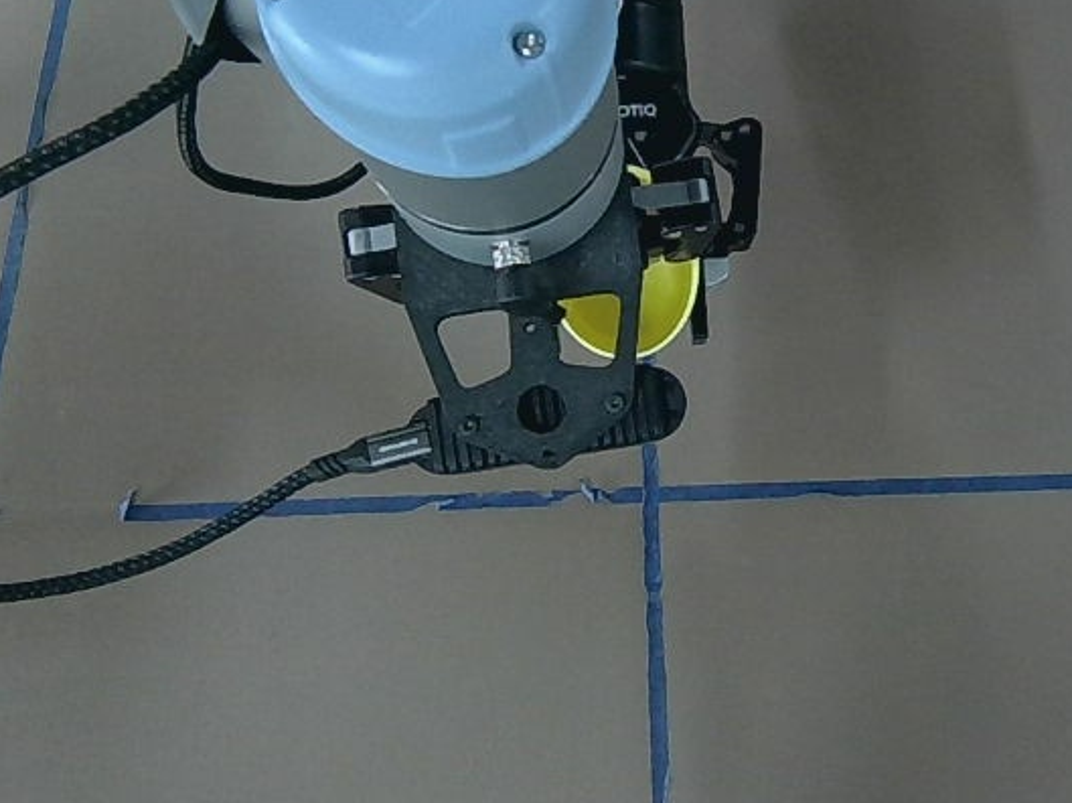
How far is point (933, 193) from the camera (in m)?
0.93
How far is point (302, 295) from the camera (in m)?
0.88
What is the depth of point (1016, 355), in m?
0.88
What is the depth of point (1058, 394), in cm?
87.9
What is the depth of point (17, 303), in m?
0.87
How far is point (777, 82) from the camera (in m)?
0.96
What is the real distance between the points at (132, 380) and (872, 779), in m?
0.50
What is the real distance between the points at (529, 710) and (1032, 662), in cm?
28.8
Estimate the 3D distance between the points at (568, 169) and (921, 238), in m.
0.57
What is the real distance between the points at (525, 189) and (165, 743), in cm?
55.0
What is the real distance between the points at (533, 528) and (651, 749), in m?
0.14
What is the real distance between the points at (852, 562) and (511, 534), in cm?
20.0
